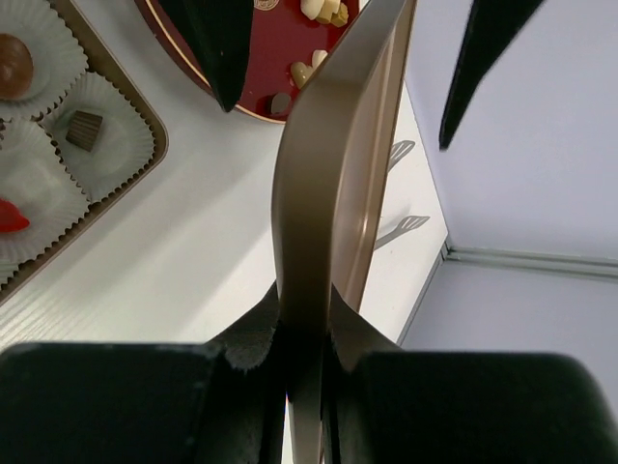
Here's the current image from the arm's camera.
### I'd like to know which is nearer the camera: the spot at pixel (441, 439) or the spot at pixel (552, 168).
the spot at pixel (441, 439)

### Can you see a red plate?
yes

### How far into the scene is the spot at pixel (64, 23), counting from the camera? Give it in millimeters. Roughly is fine.
218 mm

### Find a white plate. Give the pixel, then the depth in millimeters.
not in view

